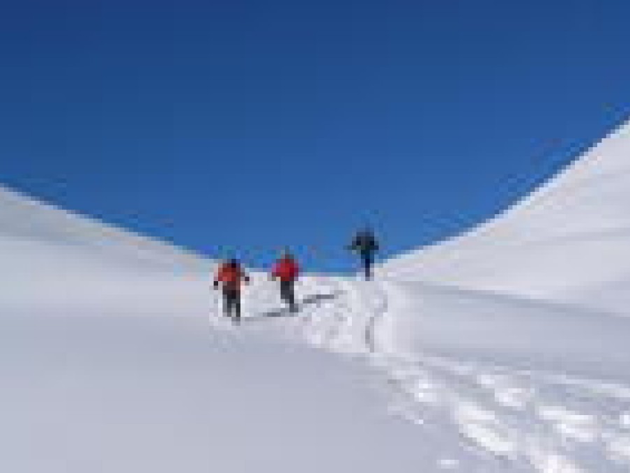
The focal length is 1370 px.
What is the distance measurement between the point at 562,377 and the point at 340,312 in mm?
8969

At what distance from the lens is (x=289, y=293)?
84.7 feet

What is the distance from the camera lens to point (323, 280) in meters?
34.0

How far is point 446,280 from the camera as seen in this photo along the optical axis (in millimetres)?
61117

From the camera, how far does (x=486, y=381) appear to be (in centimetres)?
1493

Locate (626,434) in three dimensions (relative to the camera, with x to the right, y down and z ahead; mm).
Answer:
(2753, 1746, 12220)

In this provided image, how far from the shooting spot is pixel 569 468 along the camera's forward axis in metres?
10.4

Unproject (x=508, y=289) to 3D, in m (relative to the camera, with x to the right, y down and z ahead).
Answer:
(7.54, 2.06, 53.89)

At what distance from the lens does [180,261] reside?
46104mm

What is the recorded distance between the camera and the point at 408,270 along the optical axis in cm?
7604

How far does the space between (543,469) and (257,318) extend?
48.4 feet

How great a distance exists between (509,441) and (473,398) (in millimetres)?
2246

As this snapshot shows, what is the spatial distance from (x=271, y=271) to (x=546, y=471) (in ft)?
52.9

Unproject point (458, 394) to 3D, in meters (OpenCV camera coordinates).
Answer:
(1.44, 1.58, 13.78)

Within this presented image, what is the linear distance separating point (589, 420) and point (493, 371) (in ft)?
10.7

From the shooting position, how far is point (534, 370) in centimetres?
1676

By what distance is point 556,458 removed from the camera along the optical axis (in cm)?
1072

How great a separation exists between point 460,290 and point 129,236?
22272 mm
